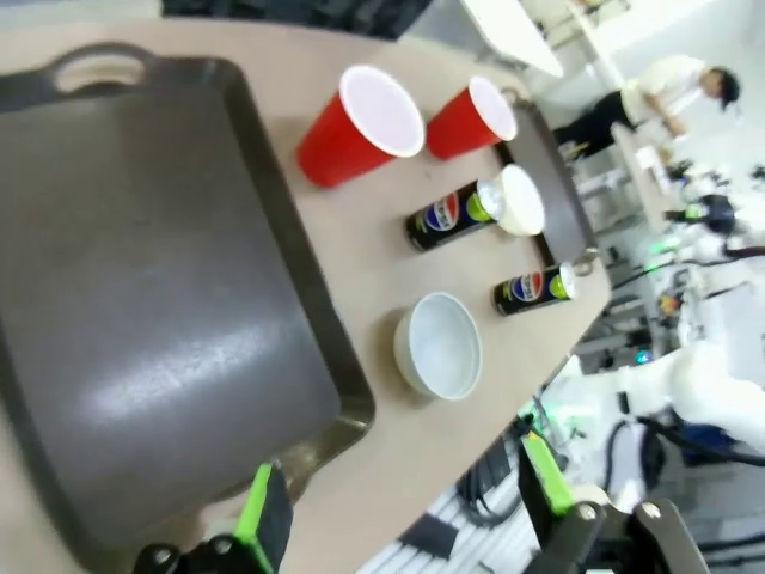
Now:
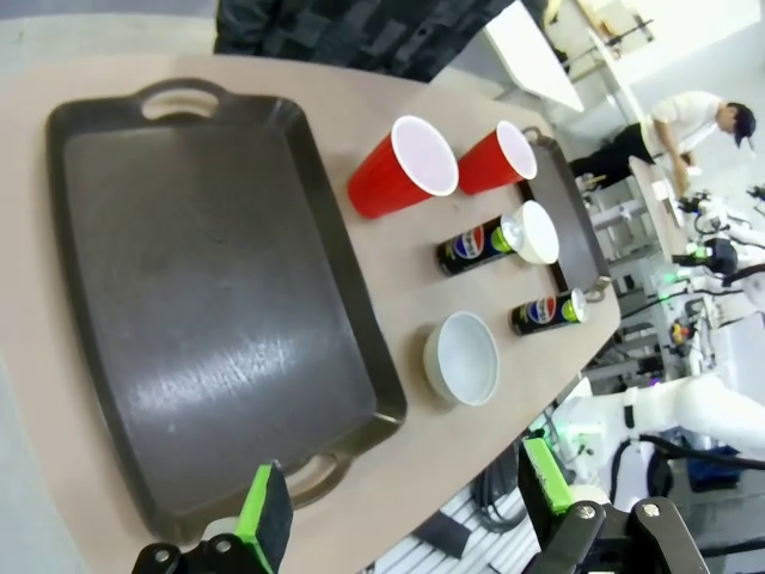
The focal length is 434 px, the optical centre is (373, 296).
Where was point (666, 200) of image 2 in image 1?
[650, 169]
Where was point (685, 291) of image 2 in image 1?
[672, 261]
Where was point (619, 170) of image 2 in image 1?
[602, 138]
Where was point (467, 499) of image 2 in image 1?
[454, 495]
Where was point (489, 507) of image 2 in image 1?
[477, 501]
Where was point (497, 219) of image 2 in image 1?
[473, 184]
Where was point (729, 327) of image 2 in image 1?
[717, 298]
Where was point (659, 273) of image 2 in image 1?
[645, 243]
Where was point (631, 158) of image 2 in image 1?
[614, 125]
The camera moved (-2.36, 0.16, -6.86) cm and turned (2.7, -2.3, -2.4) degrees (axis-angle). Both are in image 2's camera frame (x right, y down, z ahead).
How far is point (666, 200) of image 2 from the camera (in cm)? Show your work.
In image 1: (650, 169)
Lens distortion: too large to triangulate
Depth: about 191.9 cm
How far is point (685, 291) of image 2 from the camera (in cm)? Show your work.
In image 1: (672, 261)
Lens distortion: too large to triangulate
Depth: about 209.3 cm
